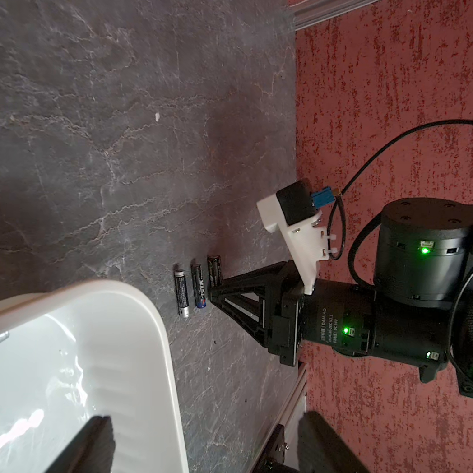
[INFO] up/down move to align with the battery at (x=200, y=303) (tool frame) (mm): down: 95
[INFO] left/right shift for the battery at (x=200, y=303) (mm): left: 4
